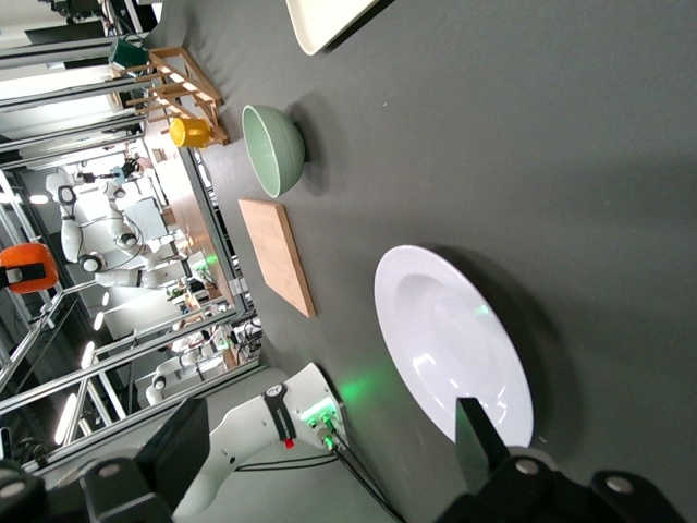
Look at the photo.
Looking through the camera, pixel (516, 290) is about 32.8 cm away.
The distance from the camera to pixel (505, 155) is 29.2 cm.
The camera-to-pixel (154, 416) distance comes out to 142.9 cm.
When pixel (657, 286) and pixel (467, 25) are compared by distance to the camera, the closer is pixel (657, 286).
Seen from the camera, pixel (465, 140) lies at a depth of 32.0 cm.
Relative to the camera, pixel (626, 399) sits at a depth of 27.4 cm.
